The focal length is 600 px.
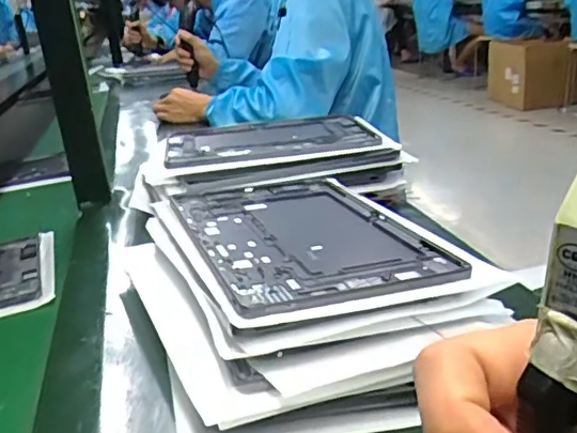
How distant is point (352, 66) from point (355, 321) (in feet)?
2.708

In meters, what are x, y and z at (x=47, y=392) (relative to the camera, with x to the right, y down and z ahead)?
(-0.165, 0.121, 0.401)

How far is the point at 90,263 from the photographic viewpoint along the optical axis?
0.587 metres

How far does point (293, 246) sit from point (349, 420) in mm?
151

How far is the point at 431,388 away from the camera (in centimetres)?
16.6

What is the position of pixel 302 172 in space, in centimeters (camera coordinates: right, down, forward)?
(1.5, -4.8, 65.5)

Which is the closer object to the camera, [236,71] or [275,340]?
[275,340]

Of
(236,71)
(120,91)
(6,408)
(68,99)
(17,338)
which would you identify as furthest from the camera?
(120,91)

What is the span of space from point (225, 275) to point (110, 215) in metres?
0.342

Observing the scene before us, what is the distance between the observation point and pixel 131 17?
205.9 centimetres

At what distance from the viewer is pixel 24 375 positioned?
16.86 inches

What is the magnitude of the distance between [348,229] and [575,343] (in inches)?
14.18

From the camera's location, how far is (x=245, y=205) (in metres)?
0.565

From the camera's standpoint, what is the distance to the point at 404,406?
0.367m

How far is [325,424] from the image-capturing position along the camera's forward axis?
0.353 m

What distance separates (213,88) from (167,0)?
0.616 metres

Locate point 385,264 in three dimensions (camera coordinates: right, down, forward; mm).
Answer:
(69, 34, 433)

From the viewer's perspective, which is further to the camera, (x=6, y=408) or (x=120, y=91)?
(x=120, y=91)

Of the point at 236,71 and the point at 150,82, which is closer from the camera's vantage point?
the point at 236,71

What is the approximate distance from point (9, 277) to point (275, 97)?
0.576m

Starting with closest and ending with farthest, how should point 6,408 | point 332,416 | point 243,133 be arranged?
point 332,416 → point 6,408 → point 243,133

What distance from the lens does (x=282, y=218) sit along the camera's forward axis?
0.534 metres

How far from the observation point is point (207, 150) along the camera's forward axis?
718 millimetres
